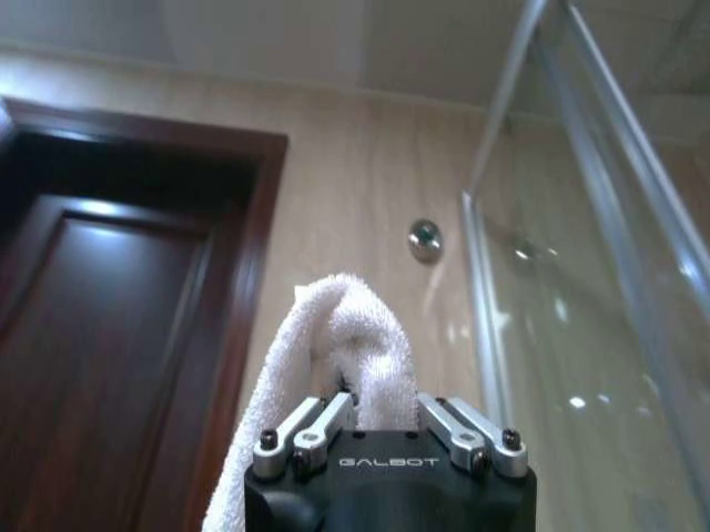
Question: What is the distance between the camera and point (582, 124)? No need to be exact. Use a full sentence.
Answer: The z-distance from the camera to point (582, 124) is 56 centimeters.

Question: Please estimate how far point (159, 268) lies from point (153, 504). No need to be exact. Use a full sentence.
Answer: Measured point to point, point (159, 268) and point (153, 504) are 45 centimeters apart.

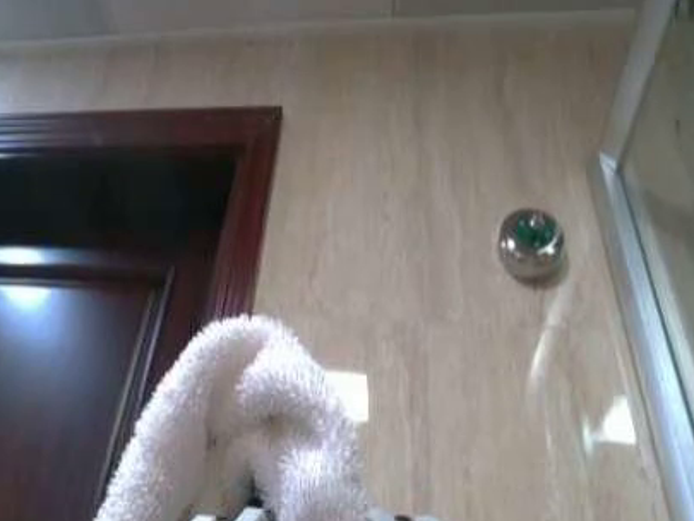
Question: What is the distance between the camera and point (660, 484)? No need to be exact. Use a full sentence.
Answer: The z-distance from the camera to point (660, 484) is 65 centimeters.

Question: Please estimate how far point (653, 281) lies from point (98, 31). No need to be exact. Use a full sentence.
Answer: Measured point to point, point (653, 281) and point (98, 31) are 112 centimeters apart.

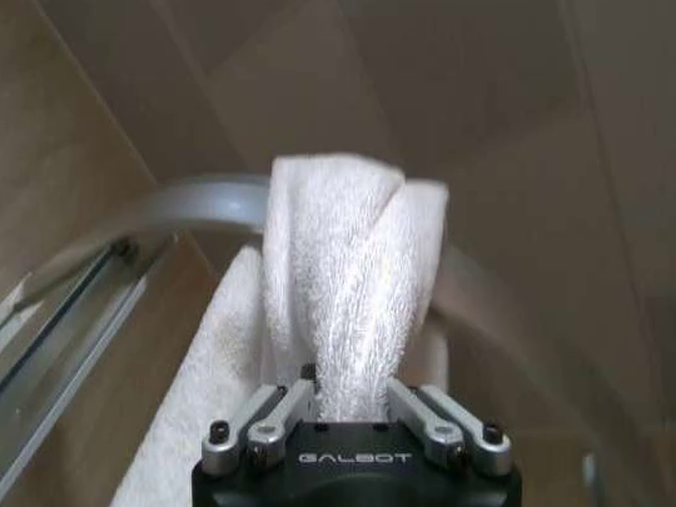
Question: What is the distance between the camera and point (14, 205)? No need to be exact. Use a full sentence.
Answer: The z-distance from the camera to point (14, 205) is 73 centimeters.

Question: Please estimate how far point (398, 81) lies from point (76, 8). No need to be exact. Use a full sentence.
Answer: Measured point to point, point (398, 81) and point (76, 8) are 67 centimeters apart.

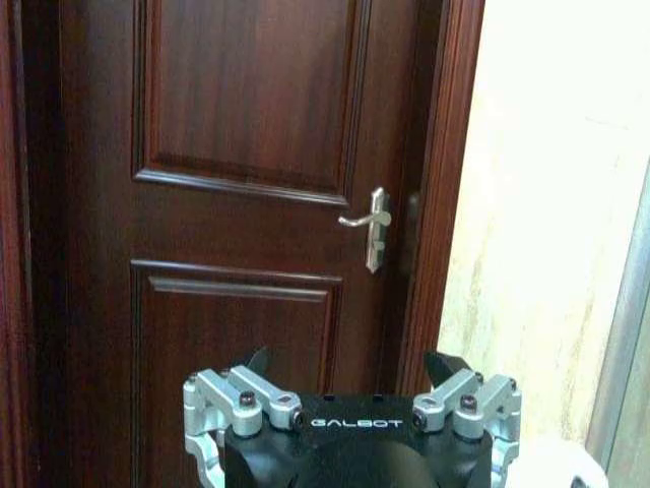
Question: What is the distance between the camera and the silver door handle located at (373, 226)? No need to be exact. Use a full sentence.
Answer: The z-distance from the camera to the silver door handle located at (373, 226) is 71 centimeters.

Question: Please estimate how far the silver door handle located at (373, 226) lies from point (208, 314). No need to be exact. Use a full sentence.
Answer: Measured point to point, the silver door handle located at (373, 226) and point (208, 314) are 37 centimeters apart.

